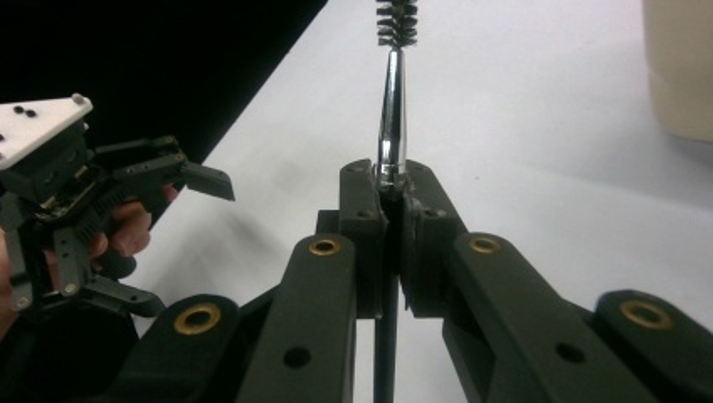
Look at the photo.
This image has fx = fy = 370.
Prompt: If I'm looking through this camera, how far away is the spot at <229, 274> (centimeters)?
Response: About 32.1 centimeters.

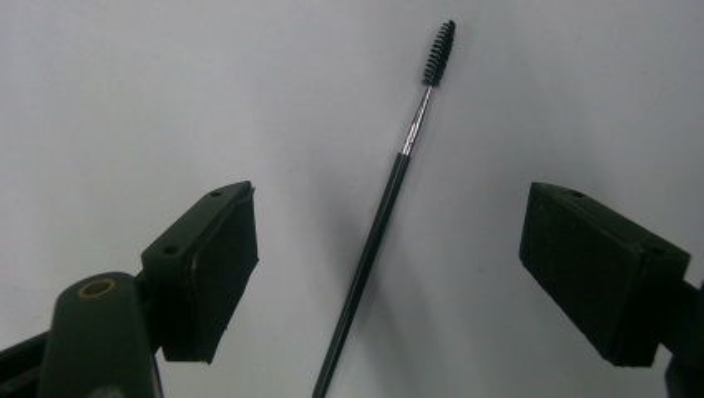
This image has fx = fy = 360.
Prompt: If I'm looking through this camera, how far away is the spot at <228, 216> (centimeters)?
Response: About 8.4 centimeters.

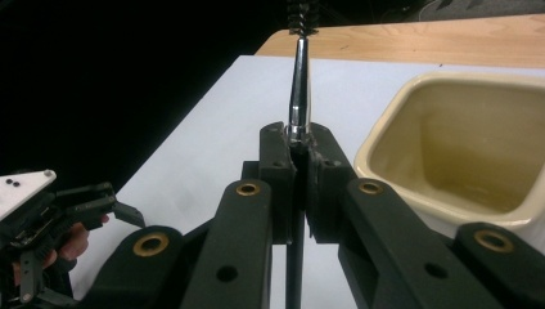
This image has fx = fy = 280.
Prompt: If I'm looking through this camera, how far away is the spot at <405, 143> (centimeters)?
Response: About 18.8 centimeters.

